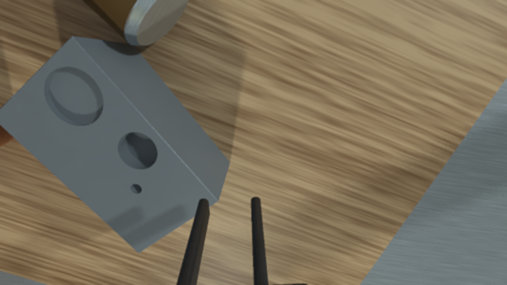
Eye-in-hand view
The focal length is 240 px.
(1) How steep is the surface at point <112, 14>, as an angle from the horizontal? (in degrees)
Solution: about 36 deg
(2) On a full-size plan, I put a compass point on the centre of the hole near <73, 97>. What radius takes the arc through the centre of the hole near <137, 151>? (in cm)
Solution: about 4.3 cm
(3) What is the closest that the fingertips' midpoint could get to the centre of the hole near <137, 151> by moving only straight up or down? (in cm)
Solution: about 5.9 cm
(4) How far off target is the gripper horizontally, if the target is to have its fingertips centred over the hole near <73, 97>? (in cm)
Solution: about 10.0 cm
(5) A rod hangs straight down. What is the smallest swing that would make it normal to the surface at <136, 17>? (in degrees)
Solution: about 48 deg
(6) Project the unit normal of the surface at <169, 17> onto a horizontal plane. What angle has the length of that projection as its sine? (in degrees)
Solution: about 90 deg
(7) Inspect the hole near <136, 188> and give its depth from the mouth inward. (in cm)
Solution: about 0.4 cm
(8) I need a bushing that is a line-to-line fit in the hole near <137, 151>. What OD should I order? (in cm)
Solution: about 2.3 cm
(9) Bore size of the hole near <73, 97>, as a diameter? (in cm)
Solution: about 3.2 cm
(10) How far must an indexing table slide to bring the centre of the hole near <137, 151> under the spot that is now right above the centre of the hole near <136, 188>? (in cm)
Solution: about 2.5 cm
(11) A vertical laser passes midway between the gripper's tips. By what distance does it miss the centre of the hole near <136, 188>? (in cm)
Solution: about 6.2 cm
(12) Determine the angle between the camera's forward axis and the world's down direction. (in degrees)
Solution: about 19 deg
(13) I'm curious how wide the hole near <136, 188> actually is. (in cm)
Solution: about 0.7 cm
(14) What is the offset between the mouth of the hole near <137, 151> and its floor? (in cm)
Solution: about 1.1 cm
